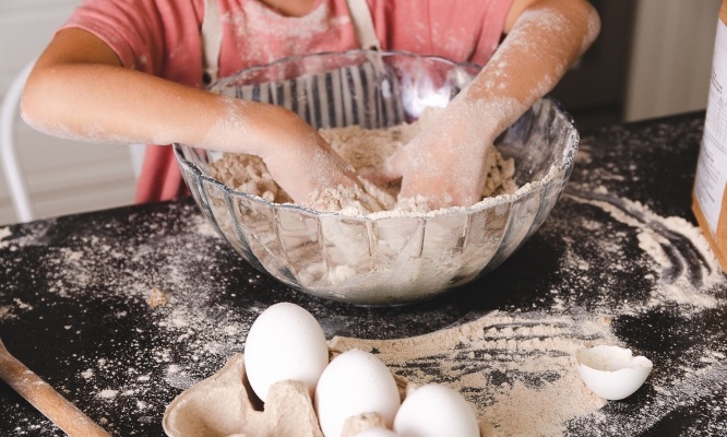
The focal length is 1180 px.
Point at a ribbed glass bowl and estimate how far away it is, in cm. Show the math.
Pixel: (383, 237)
Edge pixels: (187, 181), (563, 185)
Apparent size = sqrt((563 - 187)**2 + (185 - 181)**2) = 376 px
Physical size ~ 23.5 cm
Depth = focal length * physical size / apparent size = 1180 * 23.5 / 376 = 73.8 cm
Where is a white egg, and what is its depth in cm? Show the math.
Pixel: (285, 349)
Edge pixels: (253, 390), (310, 314)
Apparent size = sqrt((310 - 253)**2 + (390 - 314)**2) = 95 px
Physical size ~ 5.2 cm
Depth = focal length * physical size / apparent size = 1180 * 5.2 / 95 = 64.6 cm
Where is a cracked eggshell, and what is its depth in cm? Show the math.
Pixel: (611, 370)
Edge pixels: (576, 363), (647, 376)
Apparent size = sqrt((647 - 576)**2 + (376 - 363)**2) = 72 px
Physical size ~ 4.2 cm
Depth = focal length * physical size / apparent size = 1180 * 4.2 / 72 = 68.8 cm
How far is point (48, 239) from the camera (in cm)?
86.5
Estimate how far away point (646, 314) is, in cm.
76.1
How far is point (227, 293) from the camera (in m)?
0.79
